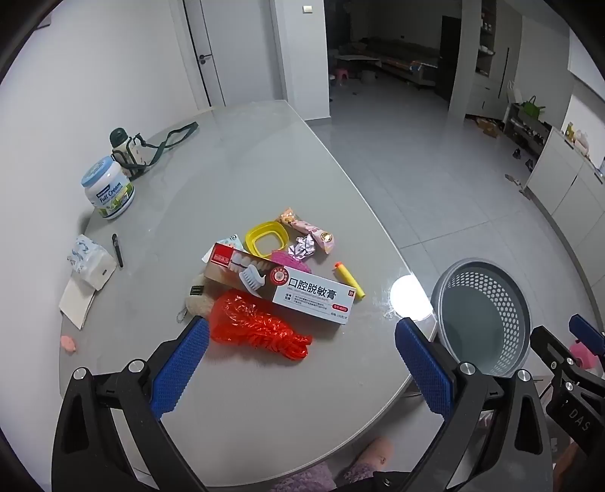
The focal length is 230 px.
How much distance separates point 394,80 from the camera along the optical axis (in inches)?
138.26

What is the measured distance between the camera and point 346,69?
11.032 feet

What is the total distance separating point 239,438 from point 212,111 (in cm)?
122.4

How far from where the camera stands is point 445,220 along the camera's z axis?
4.431 feet

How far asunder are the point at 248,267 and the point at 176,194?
0.397 m

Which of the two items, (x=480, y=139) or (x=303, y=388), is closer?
(x=303, y=388)

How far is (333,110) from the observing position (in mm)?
2470

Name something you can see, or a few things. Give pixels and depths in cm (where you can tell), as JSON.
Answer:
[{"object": "tissue pack", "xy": [91, 260]}, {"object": "milk powder can", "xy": [109, 192], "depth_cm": 46.0}, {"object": "toothpaste box", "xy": [280, 286], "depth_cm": 30.1}, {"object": "yellow foam dart", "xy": [350, 280]}, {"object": "pink snack wrapper", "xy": [310, 228], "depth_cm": 38.9}, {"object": "napkin", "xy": [78, 303]}]

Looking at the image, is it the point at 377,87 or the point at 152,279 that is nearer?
the point at 152,279

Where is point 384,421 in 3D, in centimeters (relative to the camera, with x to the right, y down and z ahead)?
(34.7, 71.7, 75.7)

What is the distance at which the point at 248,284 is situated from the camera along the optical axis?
11.87 inches

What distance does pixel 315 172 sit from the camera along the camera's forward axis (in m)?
0.530

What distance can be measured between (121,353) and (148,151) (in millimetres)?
760

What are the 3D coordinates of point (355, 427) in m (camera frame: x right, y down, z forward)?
(0.069, 0.230, 0.238)

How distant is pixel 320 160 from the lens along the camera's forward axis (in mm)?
558

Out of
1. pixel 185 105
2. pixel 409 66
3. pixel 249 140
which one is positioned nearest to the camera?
pixel 249 140

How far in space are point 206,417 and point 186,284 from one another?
235 millimetres

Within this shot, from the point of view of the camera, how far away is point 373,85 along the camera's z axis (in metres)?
3.217
